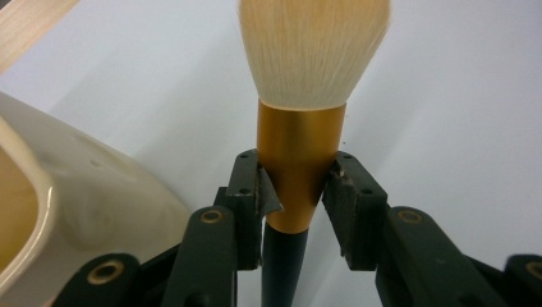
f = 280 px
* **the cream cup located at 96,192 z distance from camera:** 4 inches
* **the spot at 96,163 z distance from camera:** 5 inches
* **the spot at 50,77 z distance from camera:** 9 inches
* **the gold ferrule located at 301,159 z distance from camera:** 3 inches
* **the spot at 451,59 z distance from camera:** 8 inches
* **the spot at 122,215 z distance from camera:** 4 inches
